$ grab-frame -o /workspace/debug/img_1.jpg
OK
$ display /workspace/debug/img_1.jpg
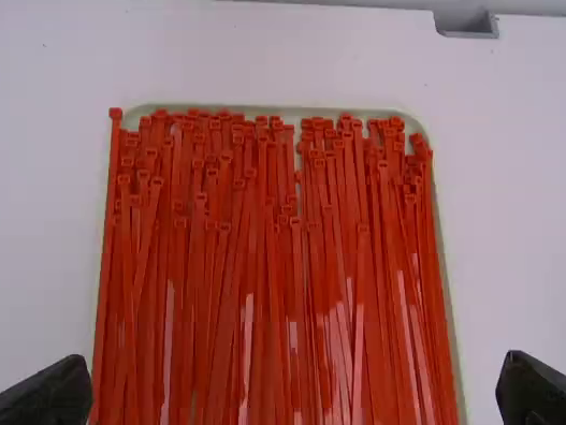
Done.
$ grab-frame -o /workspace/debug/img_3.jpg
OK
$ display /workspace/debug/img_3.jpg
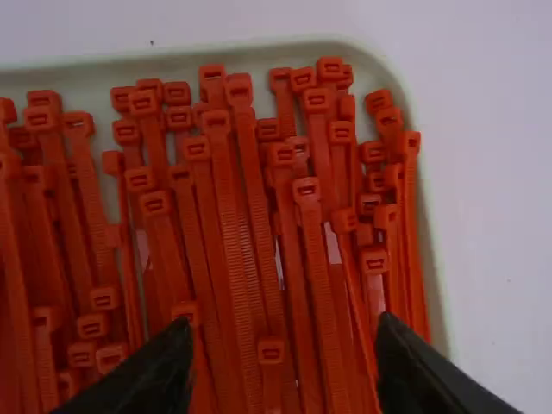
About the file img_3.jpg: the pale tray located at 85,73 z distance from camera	11.9 centimetres
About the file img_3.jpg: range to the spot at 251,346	11.8 centimetres
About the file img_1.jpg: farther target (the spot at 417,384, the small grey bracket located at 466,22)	the small grey bracket located at 466,22
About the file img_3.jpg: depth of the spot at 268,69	12.8 centimetres
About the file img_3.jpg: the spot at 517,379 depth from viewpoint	14.1 centimetres
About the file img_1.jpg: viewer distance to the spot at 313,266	31.8 centimetres
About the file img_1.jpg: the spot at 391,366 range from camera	30.3 centimetres
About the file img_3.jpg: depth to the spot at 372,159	13.1 centimetres
